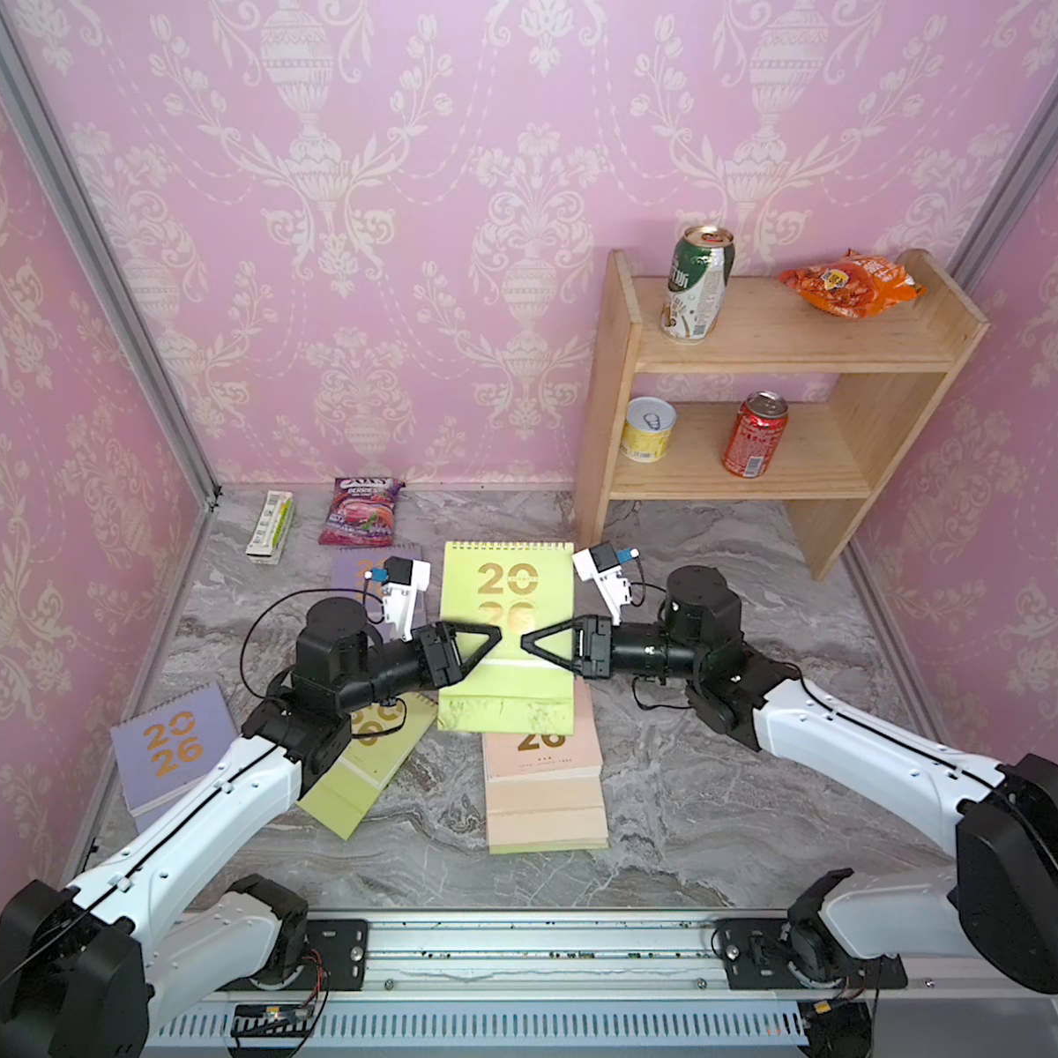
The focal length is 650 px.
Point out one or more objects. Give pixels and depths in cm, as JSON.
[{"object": "green white gum box", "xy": [268, 538], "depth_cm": 109.5}, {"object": "purple candy bag", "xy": [361, 513], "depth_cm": 114.6}]
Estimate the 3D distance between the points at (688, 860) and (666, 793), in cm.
8.4
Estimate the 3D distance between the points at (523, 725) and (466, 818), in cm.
21.8
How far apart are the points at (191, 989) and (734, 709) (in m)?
0.522
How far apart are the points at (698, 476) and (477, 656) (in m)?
0.453
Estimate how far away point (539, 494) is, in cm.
122.8
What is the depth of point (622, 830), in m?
0.845
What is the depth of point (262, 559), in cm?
109.9
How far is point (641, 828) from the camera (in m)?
0.846
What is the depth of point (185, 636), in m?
1.035
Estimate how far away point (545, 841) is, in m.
0.821
